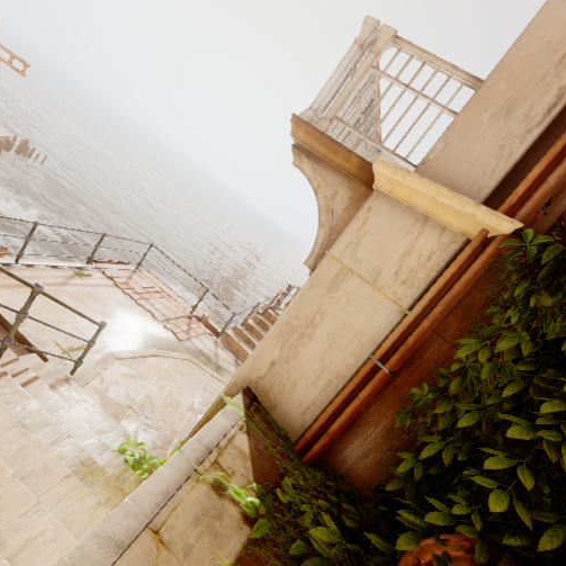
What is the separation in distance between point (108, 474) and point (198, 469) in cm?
153

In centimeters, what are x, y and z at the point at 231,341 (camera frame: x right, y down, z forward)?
(-155, 174, 1044)

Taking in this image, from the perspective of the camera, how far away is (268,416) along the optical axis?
330 centimetres

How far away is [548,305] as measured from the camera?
2415mm

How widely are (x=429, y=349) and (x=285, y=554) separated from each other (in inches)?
71.2

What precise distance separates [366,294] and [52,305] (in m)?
6.12

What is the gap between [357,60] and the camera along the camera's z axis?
12.8 ft

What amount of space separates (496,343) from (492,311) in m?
0.25

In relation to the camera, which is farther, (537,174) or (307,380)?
(307,380)

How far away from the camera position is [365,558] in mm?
2130

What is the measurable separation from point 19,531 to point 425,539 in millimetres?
2333

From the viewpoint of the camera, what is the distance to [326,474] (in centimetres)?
292

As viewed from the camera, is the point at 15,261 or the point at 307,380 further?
the point at 15,261

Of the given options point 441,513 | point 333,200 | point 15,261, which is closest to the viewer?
point 441,513

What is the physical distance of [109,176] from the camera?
60.8 metres

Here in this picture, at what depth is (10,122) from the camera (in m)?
48.6

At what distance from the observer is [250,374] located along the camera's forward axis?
11.9 feet

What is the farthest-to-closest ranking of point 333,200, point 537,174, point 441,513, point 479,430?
1. point 333,200
2. point 537,174
3. point 479,430
4. point 441,513

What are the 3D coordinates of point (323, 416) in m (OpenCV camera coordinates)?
(0.34, 1.15, 3.02)

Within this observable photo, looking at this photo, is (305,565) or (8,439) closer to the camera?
(305,565)

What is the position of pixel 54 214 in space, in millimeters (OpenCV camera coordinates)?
(-19752, -5851, 30440)

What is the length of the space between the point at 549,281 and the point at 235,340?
8692 millimetres

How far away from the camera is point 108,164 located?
229 feet
